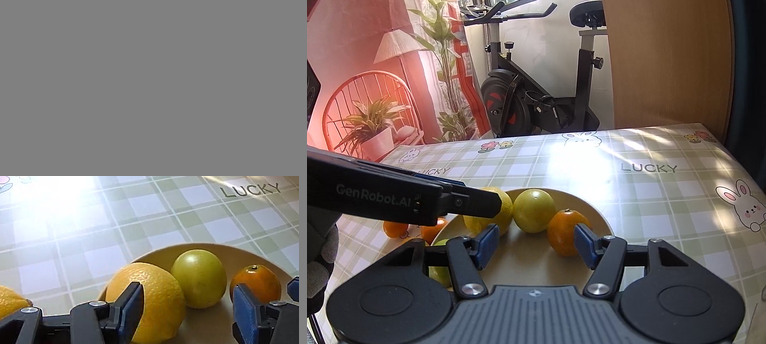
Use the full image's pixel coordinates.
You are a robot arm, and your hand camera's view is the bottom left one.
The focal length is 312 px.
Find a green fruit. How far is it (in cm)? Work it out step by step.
Location: (199, 278)
Edge pixels: (188, 251), (213, 304)
Apparent span = sqrt((213 - 188)^2 + (304 - 251)^2) = 59 px
True span: about 4.7 cm
Distance = focal length * true span / apparent span = 312 * 4.7 / 59 = 24.9 cm
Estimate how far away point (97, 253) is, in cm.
28.0
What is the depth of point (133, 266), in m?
0.216
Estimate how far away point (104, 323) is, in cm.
9.6
